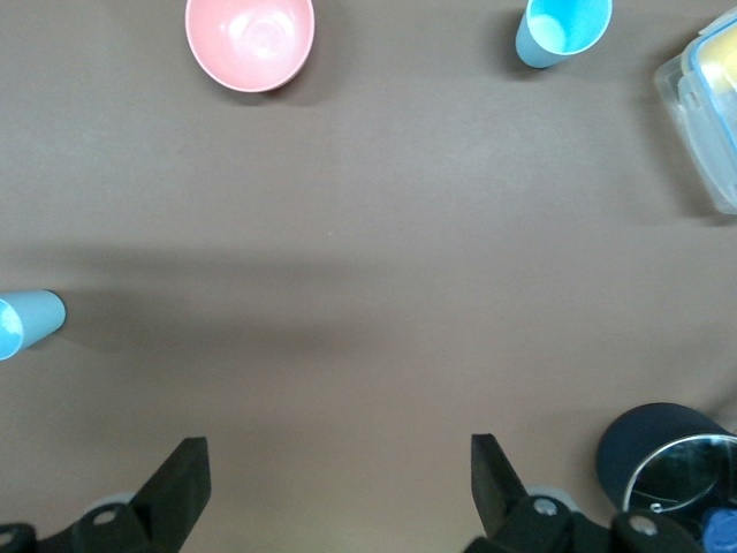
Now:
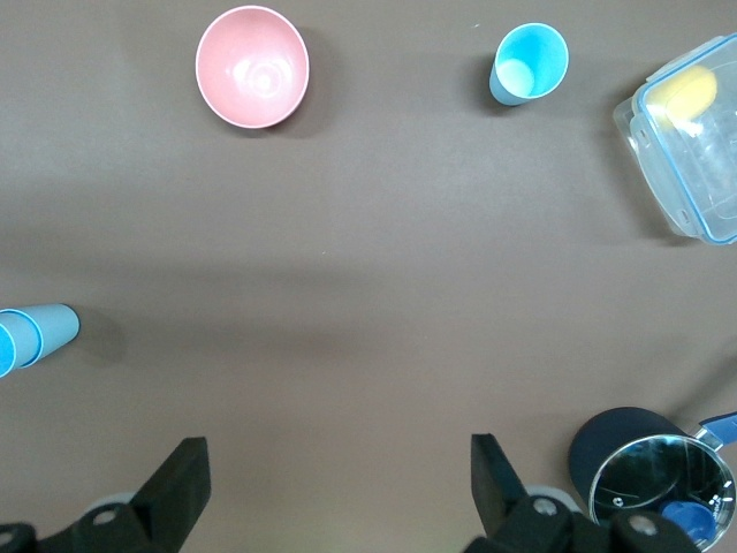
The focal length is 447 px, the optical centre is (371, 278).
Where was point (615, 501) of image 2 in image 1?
[653, 507]
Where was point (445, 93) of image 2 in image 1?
[465, 54]
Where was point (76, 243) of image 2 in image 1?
[59, 224]
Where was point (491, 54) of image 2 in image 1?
[519, 10]
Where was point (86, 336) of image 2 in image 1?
[74, 326]
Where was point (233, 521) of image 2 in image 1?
[233, 523]
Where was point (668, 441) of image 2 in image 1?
[713, 442]
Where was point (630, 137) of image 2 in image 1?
[675, 102]
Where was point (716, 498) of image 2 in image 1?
out of view
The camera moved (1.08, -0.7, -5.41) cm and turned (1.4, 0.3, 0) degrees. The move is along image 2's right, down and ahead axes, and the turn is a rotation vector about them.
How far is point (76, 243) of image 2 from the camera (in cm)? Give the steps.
Match in image 1: (59, 224)
Lens distortion: small
Without the rotation = (59, 224) rotated by (-1.4, -0.3, 0) degrees = (56, 235)
Parallax in x = 56 - 76 = -20 px
Pixels from centre = 56 - 371 = -315 px
Depth = (focal length * move right - pixels from centre * move ahead) / parallax = (447 * 1.08 - (-315) * (-5.41)) / (-20) = (482.76 - 1704.15) / (-20) = -1221.39 / (-20) = 61.1 cm
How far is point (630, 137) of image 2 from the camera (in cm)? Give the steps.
Match in image 1: (675, 102)
Lens distortion: small
Without the rotation = (675, 102) rotated by (-1.4, -0.3, 0) degrees = (669, 115)
Parallax in x = 669 - 630 = 39 px
Pixels from centre = 669 - 371 = 298 px
Depth = (focal length * move right - pixels from centre * move ahead) / parallax = (447 * 1.08 - 298 * (-5.41)) / 39 = (482.76 - (-1612.18)) / 39 = 2094.94 / 39 = 53.7 cm
